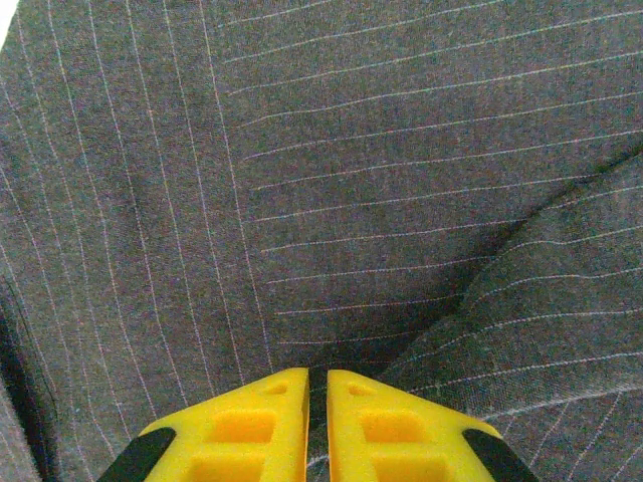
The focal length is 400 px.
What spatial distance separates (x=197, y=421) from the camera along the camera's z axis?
66 mm

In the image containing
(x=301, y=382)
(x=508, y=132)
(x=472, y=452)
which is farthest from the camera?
(x=508, y=132)

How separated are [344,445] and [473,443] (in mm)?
20

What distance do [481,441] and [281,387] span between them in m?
0.038

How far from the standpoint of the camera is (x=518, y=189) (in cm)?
11.2

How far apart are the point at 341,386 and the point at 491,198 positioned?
70mm

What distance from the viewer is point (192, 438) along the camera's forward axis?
61 millimetres

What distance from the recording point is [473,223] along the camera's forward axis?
0.114 m

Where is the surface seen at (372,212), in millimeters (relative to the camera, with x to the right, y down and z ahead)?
(17, -9, 117)

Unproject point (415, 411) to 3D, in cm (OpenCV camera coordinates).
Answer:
(1.8, 3.0, 7.0)

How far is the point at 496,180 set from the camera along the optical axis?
0.368 ft

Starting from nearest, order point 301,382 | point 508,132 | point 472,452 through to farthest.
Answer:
point 472,452 < point 301,382 < point 508,132

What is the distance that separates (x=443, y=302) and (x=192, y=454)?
0.084 m

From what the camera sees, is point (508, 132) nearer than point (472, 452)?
No

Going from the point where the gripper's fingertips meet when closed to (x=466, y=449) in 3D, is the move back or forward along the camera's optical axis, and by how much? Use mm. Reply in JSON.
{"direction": "back", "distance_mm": 35}

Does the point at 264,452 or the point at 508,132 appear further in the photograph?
the point at 508,132

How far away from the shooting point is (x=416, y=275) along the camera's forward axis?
0.388 ft

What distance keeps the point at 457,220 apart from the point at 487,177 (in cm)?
1.5

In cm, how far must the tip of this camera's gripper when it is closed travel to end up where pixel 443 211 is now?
6.1

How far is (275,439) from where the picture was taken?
61 mm

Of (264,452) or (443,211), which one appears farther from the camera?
(443,211)

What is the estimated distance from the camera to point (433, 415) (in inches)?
2.70

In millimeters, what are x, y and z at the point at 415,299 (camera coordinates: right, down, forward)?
(30, 17, 119)

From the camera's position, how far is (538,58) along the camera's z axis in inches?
4.22

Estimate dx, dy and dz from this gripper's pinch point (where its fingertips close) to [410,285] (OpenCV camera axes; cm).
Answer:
(2.8, -2.2, 2.5)

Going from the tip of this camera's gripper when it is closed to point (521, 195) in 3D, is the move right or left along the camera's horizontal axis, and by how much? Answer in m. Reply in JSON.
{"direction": "right", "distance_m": 0.058}
